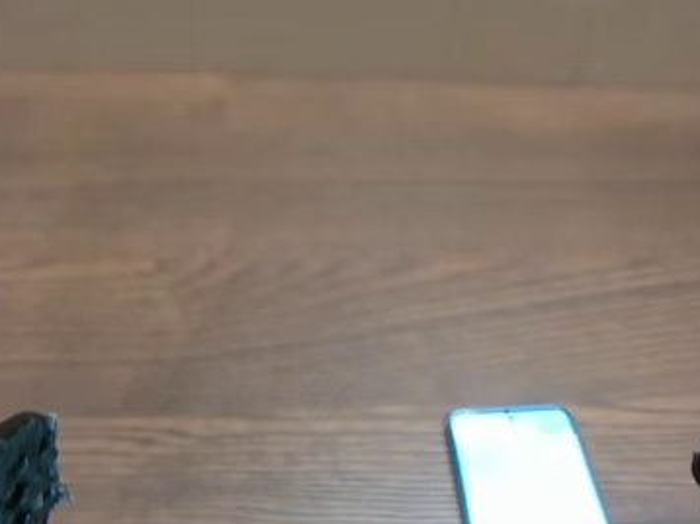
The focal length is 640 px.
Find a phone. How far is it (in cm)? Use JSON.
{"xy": [538, 523], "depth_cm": 33.1}
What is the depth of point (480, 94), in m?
0.64
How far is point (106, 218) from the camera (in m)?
0.47
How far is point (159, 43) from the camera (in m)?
0.60
